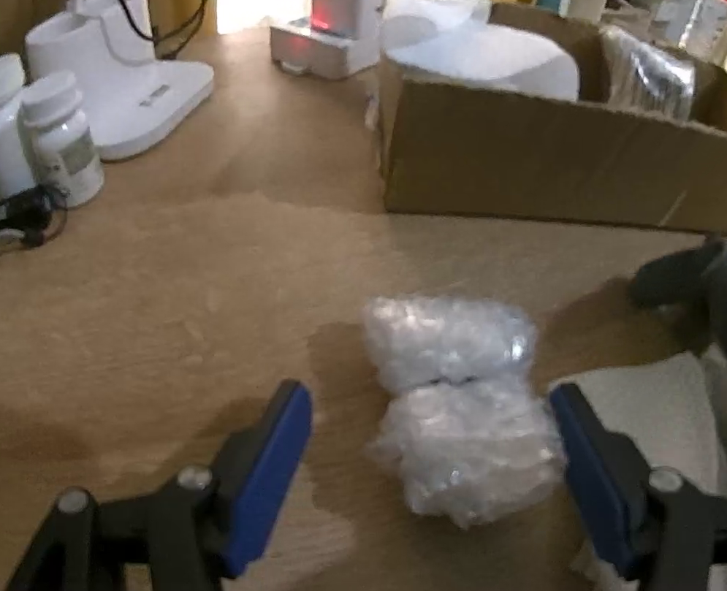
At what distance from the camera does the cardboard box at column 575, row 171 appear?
Looking through the camera, the cardboard box at column 575, row 171 is about 6.5in away.
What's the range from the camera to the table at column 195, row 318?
The table at column 195, row 318 sits 6.1in from the camera.
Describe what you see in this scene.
A gripper with dark fingers and blue inner pads reaches over a wooden surface, with a bundle of clear bubble wrap between its fingers. Behind it, an open cardboard box holding white and shiny items sits on the right, and white bottles stand beside a white device on the left. A pale cloth lies near the right finger.
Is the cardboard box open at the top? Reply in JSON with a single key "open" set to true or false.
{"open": true}
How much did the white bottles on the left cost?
The photo can't show what the bottles cost.
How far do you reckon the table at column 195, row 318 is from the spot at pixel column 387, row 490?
The spot at pixel column 387, row 490 lies at a distance from the table at column 195, row 318 of about 3.5in.
